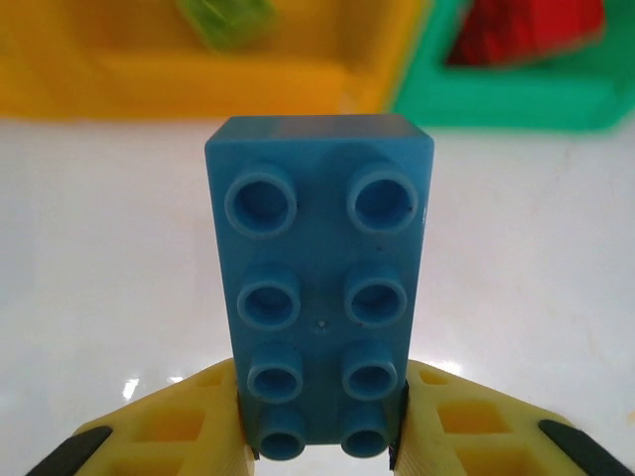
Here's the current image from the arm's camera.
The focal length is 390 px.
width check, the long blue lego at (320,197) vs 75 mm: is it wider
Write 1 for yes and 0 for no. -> 0
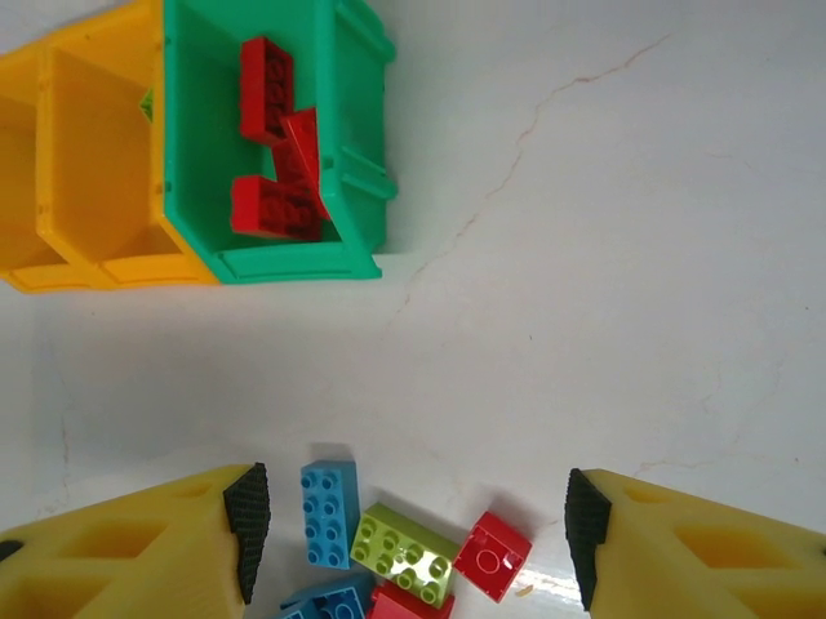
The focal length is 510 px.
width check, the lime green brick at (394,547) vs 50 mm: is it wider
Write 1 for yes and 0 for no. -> 0
